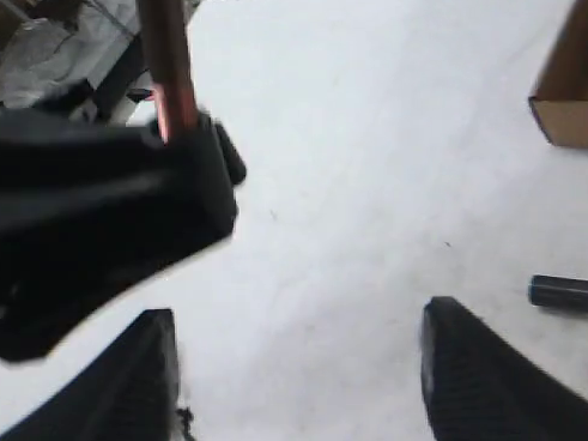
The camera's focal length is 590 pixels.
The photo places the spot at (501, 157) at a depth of 430 mm.
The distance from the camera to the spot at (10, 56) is 2507 mm.
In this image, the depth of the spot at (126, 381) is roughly 98 mm.
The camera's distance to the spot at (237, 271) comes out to 517 mm.
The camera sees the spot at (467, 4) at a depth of 532 mm.
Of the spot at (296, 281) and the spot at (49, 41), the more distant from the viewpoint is the spot at (49, 41).
